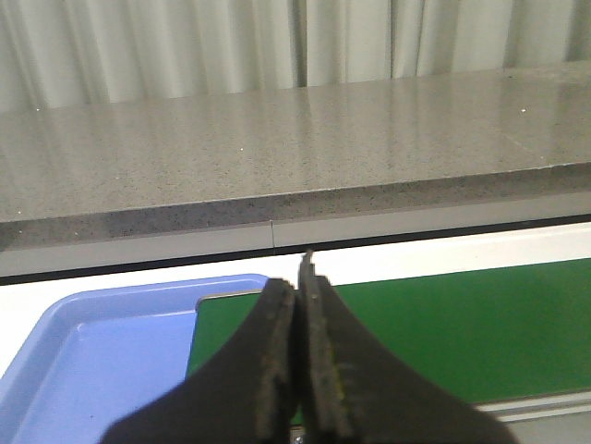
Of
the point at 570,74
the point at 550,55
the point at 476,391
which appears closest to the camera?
the point at 476,391

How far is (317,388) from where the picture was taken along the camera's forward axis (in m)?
0.08

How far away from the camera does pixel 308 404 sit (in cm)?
8.6

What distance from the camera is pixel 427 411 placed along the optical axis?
64 mm

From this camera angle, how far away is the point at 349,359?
77mm

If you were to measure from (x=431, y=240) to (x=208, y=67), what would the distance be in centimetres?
77.7

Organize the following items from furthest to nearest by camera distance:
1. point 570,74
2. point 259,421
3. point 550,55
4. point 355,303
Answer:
point 550,55 > point 570,74 > point 355,303 > point 259,421

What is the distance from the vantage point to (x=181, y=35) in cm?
110.7

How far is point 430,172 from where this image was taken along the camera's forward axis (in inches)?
24.48

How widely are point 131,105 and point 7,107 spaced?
1.039ft

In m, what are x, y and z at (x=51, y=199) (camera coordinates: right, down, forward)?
(-0.339, -0.003, 0.631)

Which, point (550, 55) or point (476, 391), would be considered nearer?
point (476, 391)

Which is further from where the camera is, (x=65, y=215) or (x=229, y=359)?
(x=65, y=215)

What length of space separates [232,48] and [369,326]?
0.89 metres

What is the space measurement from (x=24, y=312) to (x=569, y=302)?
602 mm

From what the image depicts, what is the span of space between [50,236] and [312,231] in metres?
0.34

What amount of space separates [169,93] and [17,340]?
0.77 meters

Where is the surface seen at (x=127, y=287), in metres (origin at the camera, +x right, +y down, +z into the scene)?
(-0.199, 0.101, 0.539)

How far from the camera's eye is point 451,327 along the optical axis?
0.39 metres

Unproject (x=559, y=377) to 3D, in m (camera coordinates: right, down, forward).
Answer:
(0.192, 0.129, 0.334)

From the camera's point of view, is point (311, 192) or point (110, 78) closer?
point (311, 192)

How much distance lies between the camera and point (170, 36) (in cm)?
109.0

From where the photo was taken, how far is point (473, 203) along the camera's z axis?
24.43 inches
